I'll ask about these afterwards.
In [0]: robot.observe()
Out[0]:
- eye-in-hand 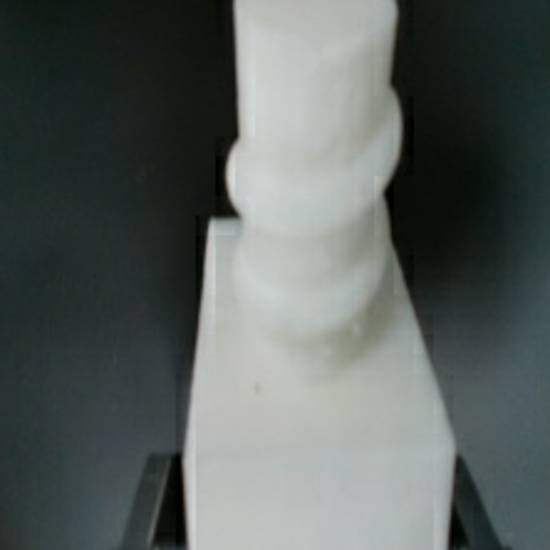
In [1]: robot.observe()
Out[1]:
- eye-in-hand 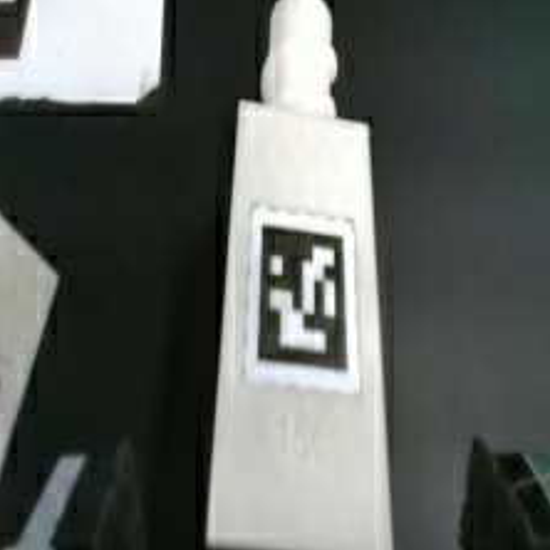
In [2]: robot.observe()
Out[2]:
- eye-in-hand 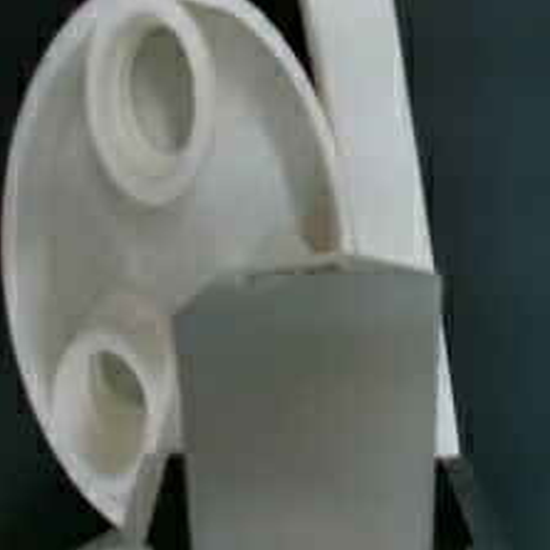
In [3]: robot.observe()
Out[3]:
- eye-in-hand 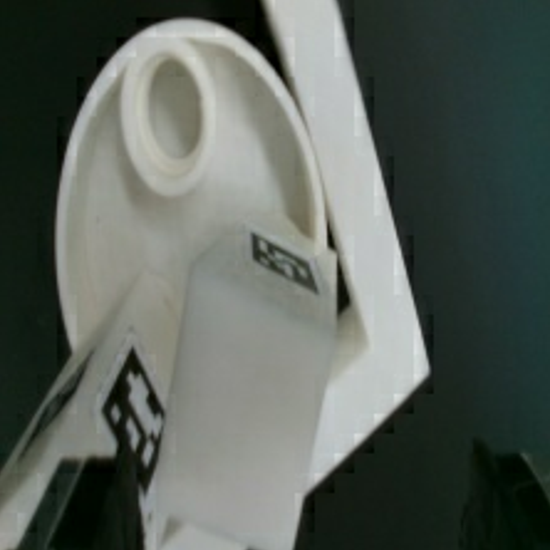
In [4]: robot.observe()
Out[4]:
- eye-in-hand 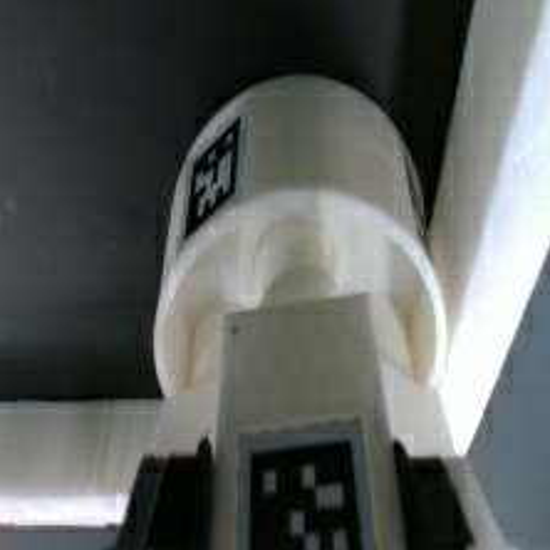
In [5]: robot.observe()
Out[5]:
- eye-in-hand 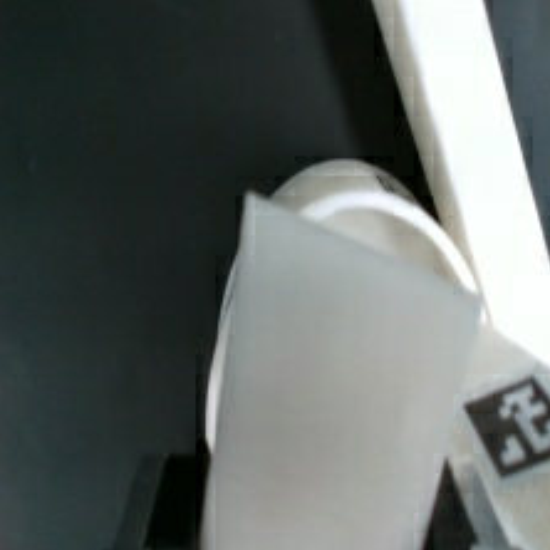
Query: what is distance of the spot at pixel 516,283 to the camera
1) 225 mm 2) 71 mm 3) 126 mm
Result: 3
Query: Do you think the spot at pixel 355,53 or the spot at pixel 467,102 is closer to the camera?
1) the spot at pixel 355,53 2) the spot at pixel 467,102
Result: 2
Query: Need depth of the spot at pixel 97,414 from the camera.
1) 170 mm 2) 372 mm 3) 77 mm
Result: 1
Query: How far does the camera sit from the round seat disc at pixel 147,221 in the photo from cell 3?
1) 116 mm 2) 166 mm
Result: 2
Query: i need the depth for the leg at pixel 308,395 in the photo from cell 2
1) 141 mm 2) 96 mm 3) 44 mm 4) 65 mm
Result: 4
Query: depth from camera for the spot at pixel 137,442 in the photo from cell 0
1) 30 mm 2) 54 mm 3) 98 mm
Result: 3
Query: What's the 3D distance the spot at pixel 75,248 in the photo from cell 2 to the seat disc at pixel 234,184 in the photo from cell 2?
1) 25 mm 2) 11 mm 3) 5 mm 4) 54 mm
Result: 4
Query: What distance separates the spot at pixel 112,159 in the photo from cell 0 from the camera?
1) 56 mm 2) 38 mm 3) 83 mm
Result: 3
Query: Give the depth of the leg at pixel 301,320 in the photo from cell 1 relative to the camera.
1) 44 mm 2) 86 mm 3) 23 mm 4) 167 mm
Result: 2
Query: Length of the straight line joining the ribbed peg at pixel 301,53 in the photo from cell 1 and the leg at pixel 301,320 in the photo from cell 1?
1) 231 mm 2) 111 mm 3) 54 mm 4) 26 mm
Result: 3
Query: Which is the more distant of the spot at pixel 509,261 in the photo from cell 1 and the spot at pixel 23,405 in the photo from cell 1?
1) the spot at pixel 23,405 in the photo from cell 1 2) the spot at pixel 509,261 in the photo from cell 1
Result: 2
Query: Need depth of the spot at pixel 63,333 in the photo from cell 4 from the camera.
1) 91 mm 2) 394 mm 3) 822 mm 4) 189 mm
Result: 4
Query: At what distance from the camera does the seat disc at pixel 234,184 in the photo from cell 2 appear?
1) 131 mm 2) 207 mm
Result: 1
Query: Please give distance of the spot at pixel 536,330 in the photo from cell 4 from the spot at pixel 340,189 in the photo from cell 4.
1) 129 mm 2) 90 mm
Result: 1
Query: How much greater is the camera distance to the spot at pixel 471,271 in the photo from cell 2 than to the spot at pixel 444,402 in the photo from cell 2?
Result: 23 mm
